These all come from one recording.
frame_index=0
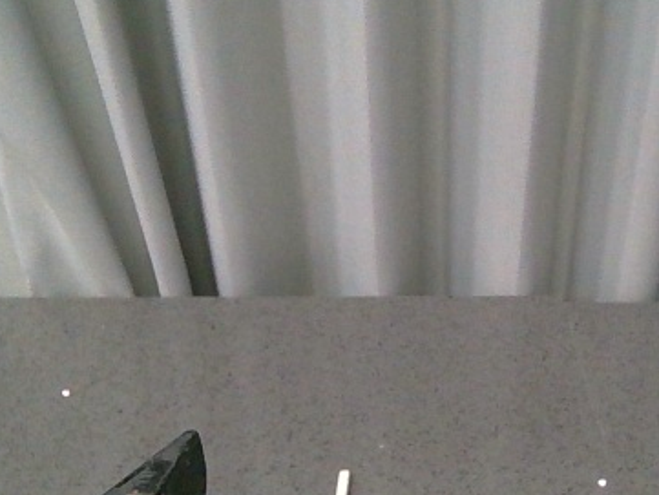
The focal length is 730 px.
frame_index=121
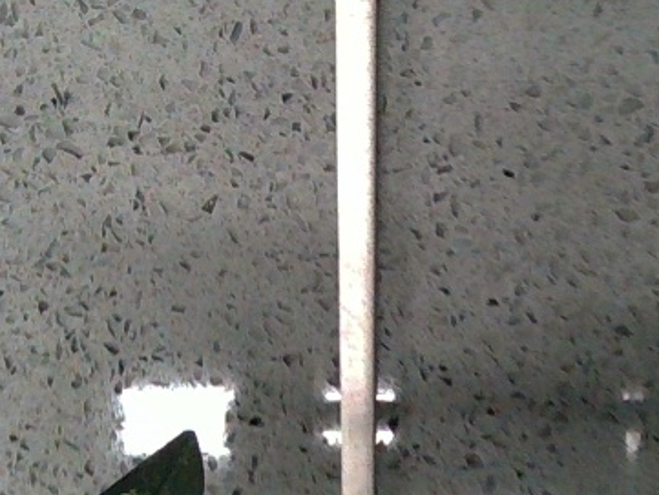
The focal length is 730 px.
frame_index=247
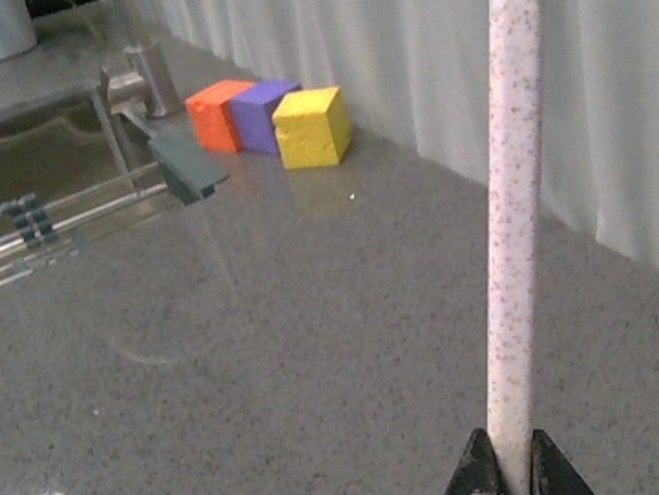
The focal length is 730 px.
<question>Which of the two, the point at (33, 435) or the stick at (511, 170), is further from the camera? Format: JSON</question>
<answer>{"result": "point at (33, 435)"}</answer>
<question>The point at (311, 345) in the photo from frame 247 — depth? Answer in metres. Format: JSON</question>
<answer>{"result_m": 0.528}</answer>
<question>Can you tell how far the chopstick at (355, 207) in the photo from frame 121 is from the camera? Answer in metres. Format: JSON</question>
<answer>{"result_m": 0.131}</answer>
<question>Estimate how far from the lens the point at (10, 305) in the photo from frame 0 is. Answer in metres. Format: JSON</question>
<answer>{"result_m": 0.722}</answer>
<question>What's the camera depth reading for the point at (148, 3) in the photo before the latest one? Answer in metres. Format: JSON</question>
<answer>{"result_m": 0.139}</answer>
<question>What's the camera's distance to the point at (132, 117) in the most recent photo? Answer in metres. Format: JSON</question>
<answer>{"result_m": 1.044}</answer>
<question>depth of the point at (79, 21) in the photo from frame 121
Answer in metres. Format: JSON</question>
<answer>{"result_m": 0.141}</answer>
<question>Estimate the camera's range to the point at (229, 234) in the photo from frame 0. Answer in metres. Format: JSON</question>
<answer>{"result_m": 0.700}</answer>
